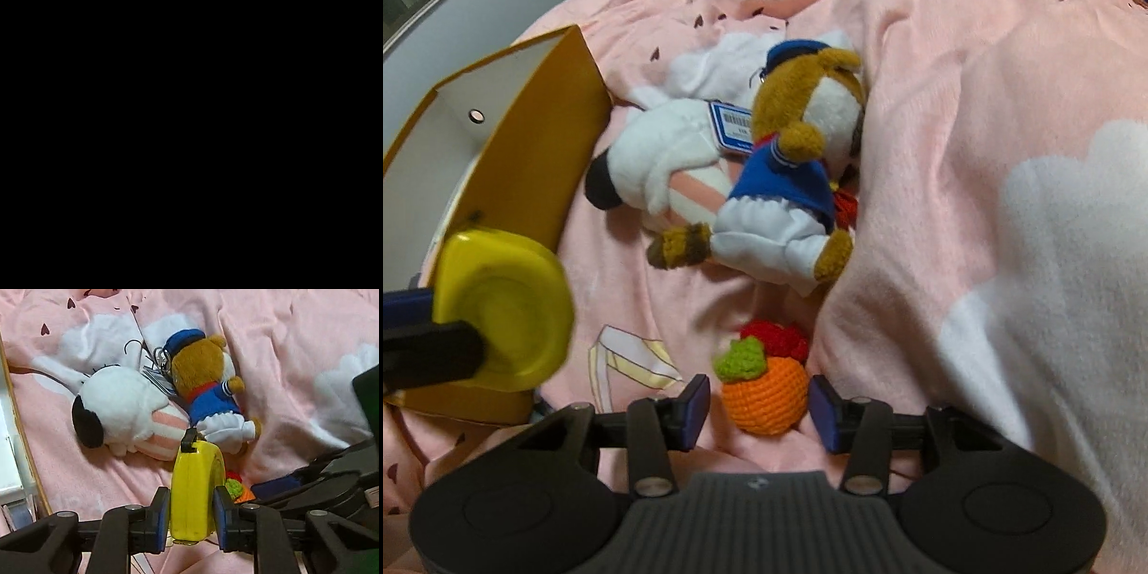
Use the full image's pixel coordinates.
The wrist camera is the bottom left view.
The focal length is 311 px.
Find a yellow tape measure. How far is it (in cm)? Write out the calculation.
Position in the image: (193, 487)
Edge pixels: (188, 544), (205, 439)
Apparent span = √((205 − 188)² + (544 − 439)²) = 106 px
Physical span ≈ 5.5 cm
Distance = focal length × physical span ÷ apparent span = 311 × 5.5 ÷ 106 = 16.1 cm
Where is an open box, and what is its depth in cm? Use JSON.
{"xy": [5, 374], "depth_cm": 19.8}
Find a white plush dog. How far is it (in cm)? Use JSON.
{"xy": [123, 412], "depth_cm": 26.1}
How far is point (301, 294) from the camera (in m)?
0.322
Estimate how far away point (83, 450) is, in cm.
27.0
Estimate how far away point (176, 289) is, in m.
0.361
